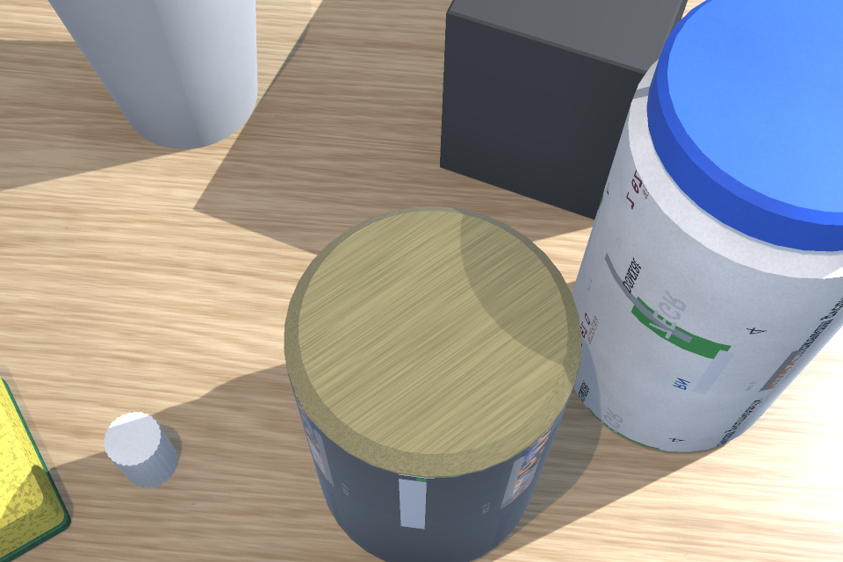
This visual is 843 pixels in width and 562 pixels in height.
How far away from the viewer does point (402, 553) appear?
293 mm

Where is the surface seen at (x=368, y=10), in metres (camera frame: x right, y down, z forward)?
(-0.024, -0.121, 0.431)

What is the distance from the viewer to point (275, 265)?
1.209 feet

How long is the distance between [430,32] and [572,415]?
18.6 centimetres

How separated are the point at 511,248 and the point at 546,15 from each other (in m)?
0.105

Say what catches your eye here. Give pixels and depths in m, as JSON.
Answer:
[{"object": "cap", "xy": [140, 450], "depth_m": 0.307}]

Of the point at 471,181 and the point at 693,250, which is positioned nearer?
the point at 693,250

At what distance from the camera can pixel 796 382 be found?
347 mm

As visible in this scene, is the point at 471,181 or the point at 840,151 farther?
the point at 471,181

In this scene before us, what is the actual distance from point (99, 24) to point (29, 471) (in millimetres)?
147

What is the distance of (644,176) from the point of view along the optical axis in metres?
0.231

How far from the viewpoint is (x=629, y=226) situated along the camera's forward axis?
24.8cm

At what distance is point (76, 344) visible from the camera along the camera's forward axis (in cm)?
35.2

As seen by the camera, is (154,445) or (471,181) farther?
(471,181)

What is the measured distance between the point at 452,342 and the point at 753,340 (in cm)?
8.0

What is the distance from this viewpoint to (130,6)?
0.308 meters

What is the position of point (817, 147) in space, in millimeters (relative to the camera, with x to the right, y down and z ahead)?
(88, -29, 212)

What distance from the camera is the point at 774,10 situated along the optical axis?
23.2cm
